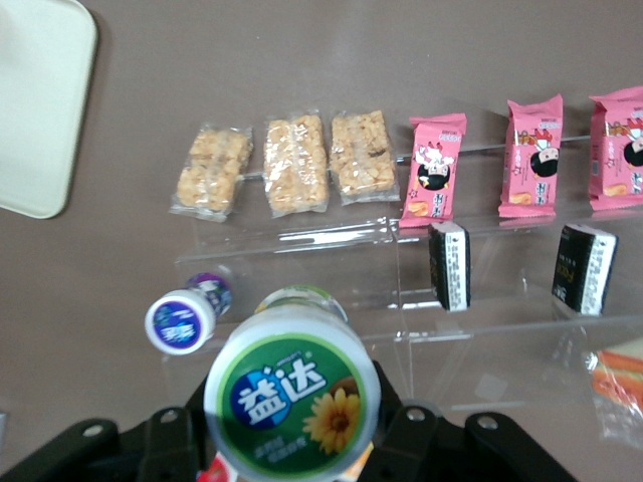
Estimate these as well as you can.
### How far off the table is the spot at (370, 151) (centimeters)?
Approximately 4.0 centimetres

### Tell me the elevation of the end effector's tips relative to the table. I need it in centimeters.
Approximately 33.6 centimetres

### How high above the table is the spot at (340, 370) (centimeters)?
Approximately 37.0 centimetres

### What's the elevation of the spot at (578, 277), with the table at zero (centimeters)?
Approximately 13.5 centimetres

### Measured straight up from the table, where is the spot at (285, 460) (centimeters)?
Approximately 37.6 centimetres

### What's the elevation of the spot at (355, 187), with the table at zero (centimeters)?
Approximately 5.7 centimetres

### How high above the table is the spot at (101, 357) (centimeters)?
Approximately 0.0 centimetres

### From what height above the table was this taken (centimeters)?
Approximately 47.9 centimetres

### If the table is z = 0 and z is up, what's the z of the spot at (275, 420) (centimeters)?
Approximately 37.5 centimetres

